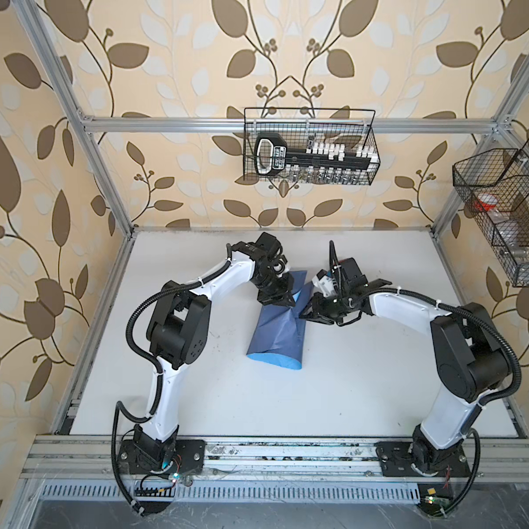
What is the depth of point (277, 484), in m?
0.720
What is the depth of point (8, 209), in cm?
69.6
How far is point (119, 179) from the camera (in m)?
1.096
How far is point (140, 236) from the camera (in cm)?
123.4
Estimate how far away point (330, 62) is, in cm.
82.3
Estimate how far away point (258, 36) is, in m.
0.784
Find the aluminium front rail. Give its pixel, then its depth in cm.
(50, 458), 76.4 cm
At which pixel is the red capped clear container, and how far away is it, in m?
(486, 201), 0.820 m
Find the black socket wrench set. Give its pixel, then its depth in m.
(320, 162), 0.847 m
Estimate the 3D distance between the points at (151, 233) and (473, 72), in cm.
110.2
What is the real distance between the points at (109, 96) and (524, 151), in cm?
109.7
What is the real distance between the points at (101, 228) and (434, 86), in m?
1.097
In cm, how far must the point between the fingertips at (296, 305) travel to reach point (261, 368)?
19.6
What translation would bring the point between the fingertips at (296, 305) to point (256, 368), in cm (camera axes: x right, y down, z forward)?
-11.0, 16.7, -3.3
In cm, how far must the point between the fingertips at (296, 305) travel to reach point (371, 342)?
23.6
